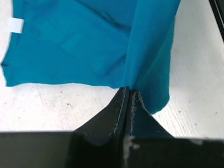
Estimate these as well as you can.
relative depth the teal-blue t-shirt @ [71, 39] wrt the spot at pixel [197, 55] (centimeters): 6
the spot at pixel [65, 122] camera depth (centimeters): 39
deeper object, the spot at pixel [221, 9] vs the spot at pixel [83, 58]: spot at pixel [83, 58]
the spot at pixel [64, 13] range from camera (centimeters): 37
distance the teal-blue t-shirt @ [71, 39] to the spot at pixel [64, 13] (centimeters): 5
